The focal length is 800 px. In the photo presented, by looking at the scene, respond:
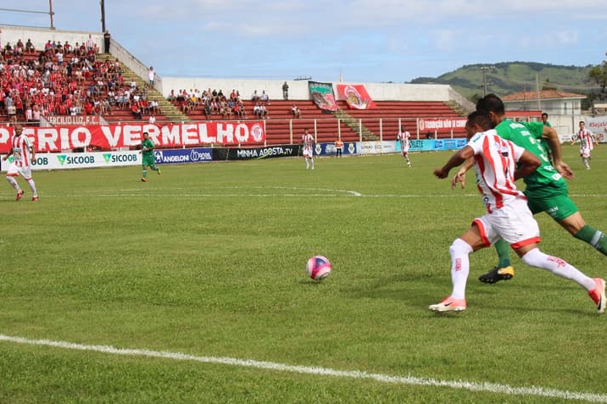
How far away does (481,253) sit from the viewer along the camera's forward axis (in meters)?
10.5

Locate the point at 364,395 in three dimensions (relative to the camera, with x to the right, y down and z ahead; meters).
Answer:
(0.37, 1.19, 4.89)

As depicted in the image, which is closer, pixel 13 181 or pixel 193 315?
pixel 193 315

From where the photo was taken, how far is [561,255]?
10.1 metres

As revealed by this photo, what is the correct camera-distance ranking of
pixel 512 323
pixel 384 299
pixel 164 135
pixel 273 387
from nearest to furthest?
pixel 273 387
pixel 512 323
pixel 384 299
pixel 164 135

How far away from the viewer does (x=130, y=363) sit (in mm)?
5800

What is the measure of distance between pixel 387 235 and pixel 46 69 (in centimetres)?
4373

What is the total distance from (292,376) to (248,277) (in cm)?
405

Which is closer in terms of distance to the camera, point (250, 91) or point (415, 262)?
point (415, 262)

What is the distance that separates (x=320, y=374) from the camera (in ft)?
17.7

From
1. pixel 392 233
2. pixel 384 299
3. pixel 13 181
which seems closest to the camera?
pixel 384 299

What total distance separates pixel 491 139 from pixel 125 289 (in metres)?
4.34

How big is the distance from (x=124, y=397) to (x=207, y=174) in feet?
101

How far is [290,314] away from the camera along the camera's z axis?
741 centimetres

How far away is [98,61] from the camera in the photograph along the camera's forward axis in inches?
2259

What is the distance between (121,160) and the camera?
4677cm

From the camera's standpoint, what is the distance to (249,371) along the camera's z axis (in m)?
5.53

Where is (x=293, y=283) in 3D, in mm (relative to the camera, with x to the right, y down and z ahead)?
(-110, 916, 8952)

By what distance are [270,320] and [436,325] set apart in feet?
4.91

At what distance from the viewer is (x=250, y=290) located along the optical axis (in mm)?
8558

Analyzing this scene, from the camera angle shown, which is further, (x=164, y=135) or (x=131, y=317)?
(x=164, y=135)

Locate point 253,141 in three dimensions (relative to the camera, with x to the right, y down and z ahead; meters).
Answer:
(-3.50, -4.24, 55.20)

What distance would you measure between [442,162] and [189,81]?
2572 centimetres
